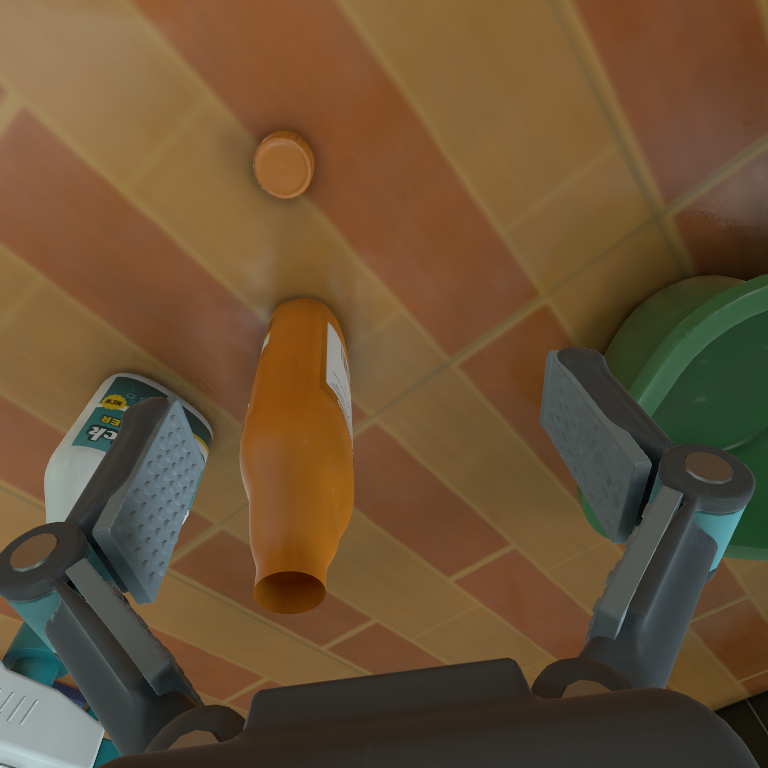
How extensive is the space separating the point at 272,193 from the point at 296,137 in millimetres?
40

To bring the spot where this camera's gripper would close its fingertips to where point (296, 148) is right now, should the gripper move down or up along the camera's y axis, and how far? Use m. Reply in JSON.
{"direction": "up", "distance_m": 0.158}

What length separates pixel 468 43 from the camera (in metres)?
0.314

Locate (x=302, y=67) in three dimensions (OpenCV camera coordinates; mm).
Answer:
(-52, -201, 314)

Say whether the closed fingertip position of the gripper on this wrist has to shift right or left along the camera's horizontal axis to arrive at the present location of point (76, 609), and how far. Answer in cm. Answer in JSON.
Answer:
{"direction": "left", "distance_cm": 4.5}

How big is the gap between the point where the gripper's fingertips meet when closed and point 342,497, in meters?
0.158

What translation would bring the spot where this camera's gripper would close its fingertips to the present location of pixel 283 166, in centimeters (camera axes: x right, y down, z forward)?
(-6.2, -14.9, 18.8)

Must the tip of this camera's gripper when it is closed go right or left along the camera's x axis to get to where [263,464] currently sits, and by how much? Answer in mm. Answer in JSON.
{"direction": "left", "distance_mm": 58}

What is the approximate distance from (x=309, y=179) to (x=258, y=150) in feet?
0.118

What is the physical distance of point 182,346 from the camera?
417mm

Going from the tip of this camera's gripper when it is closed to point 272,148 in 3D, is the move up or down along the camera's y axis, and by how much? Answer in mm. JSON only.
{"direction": "up", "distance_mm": 158}

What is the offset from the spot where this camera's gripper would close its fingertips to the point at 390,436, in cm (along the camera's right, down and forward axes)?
(1.1, 4.6, 35.4)

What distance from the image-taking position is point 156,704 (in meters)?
0.071

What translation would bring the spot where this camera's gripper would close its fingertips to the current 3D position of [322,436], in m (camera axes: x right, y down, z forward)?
(-0.029, 0.022, 0.134)

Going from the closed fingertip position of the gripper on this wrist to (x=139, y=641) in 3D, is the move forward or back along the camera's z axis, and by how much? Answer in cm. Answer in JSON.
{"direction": "back", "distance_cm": 6.3}

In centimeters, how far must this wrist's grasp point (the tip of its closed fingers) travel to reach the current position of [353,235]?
26.9

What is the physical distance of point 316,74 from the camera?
317mm

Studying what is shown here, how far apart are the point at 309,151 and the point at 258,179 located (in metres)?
0.039

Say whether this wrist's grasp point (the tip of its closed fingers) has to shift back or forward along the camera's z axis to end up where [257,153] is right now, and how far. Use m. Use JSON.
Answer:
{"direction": "forward", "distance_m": 0.182}

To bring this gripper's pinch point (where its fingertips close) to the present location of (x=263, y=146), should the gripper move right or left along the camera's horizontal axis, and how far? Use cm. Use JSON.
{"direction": "left", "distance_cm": 7.3}
